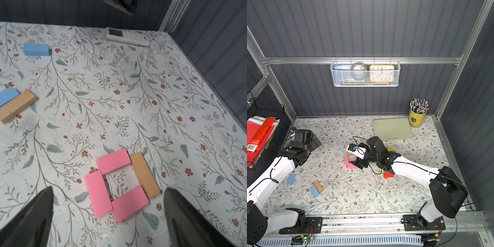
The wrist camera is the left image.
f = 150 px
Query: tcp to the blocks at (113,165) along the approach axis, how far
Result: 0.140 meters
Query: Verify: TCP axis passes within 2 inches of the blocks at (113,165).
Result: nope
